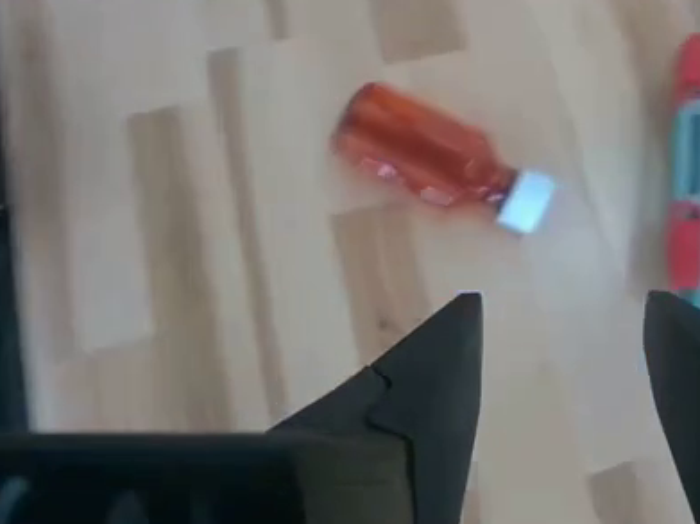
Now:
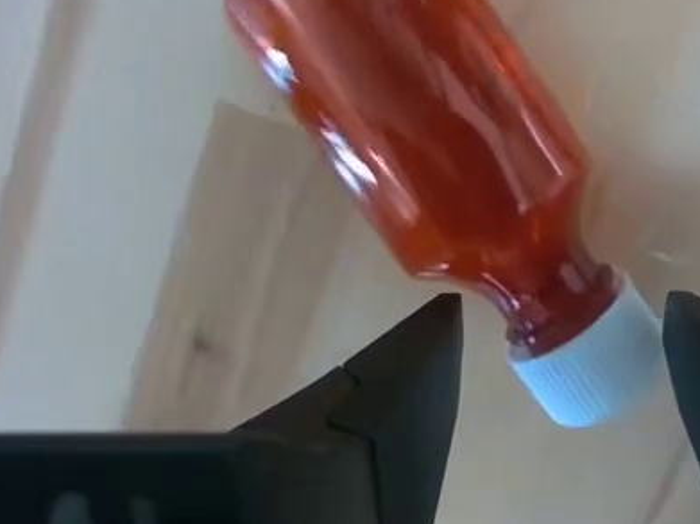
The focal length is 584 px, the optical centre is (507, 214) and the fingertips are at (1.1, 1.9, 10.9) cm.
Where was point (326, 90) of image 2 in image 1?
[395, 164]
